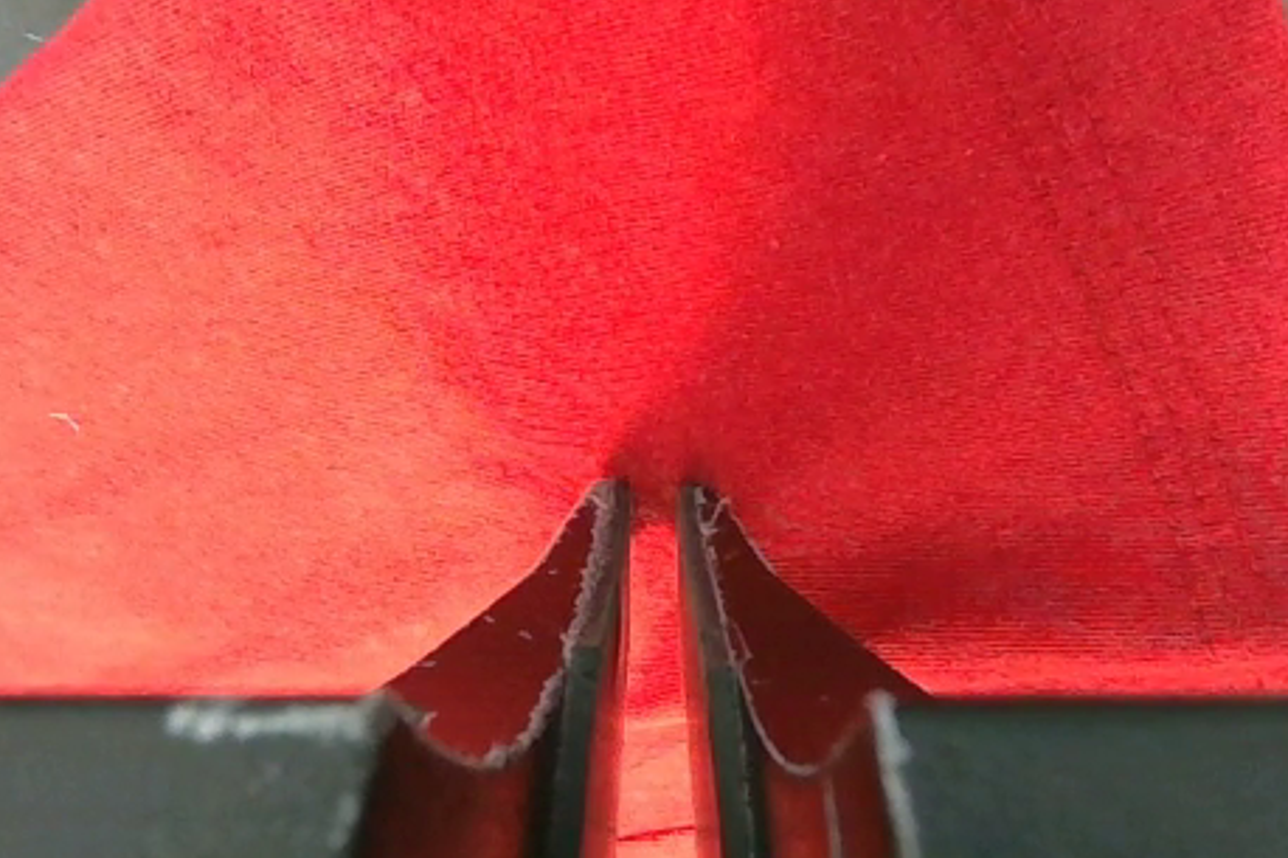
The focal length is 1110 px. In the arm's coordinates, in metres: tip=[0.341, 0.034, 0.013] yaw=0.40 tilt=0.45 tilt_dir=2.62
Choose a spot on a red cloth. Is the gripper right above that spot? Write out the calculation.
Red cloth: at (769, 91)
Spot straight below the gripper: (650, 512)
Offset right in the image ≈ 0.014 m
Offset up in the image ≈ 0.059 m
Image right, in the arm's axes = (cos(yaw), sin(yaw)) = (cos(0.40), sin(0.40)) = (0.921, 0.389)
Image up, in the arm's axes = (-sin(yaw), cos(yaw)) = (-0.389, 0.921)
Move = offset right × image right + offset up × image up = 0.014 × (0.921, 0.389) + 0.059 × (-0.389, 0.921) = (-0.010, 0.060) m
Target = tip + move = (0.341, 0.034) + (-0.010, 0.060) = (0.331, 0.094) m
Distance to move = √((-0.010)² + 0.060²) = 0.061 m
Lined up (within 0.02 m)? 0.061 ≥ 0.02, so no
